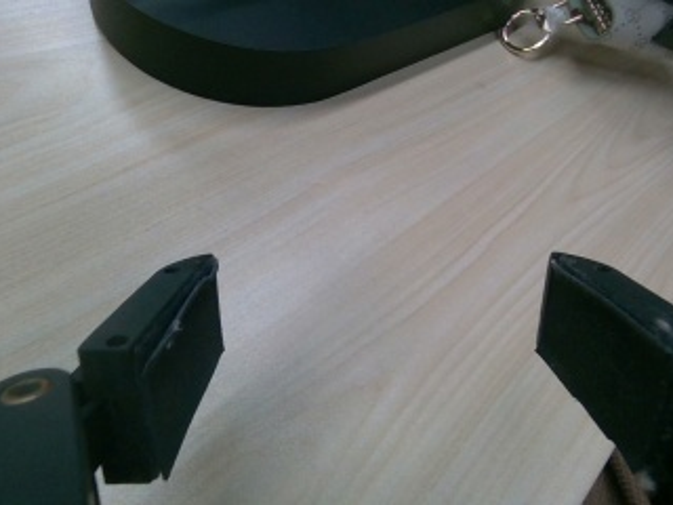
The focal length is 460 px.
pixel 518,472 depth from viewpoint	14.9 cm
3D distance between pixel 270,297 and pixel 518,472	10.1 cm
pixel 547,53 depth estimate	28.9 cm
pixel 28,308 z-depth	14.0 cm
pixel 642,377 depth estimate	7.1 cm
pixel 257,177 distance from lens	18.6 cm
